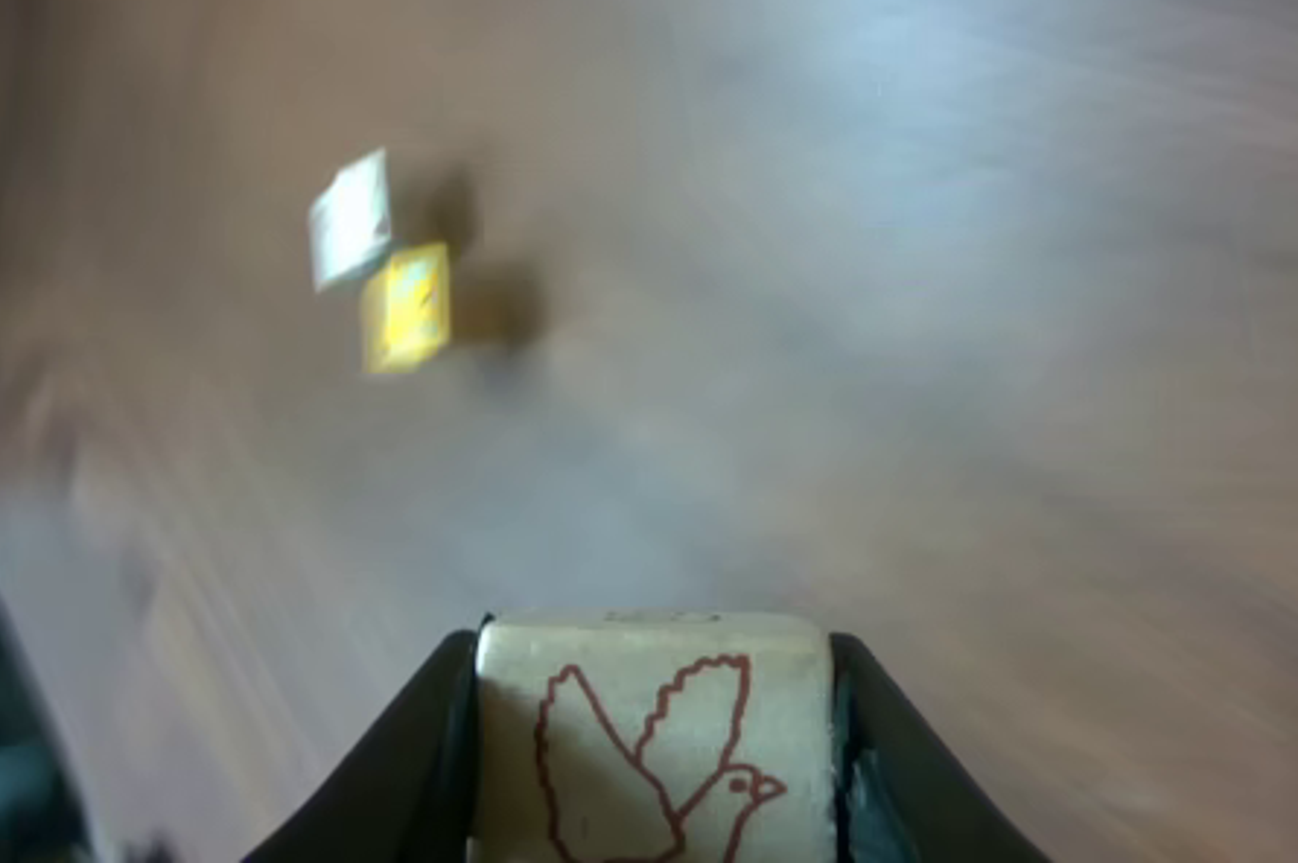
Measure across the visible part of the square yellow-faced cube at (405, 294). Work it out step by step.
Actual span ≈ 3.5 cm
Edge pixels: (405, 252), (405, 368)
Span in pixels = 368 - 252 = 116 px
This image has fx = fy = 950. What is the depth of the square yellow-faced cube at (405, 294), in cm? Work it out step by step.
Depth = focal length * actual span / span in pixels = 950 * 3.5 / 116 = 28.7 cm
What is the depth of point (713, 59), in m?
0.24
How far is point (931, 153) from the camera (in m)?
0.21
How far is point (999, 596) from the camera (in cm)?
19.6
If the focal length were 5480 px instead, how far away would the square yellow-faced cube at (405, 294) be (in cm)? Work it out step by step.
Depth = focal length * actual span / span in pixels = 5480 * 3.5 / 116 = 165.3 cm
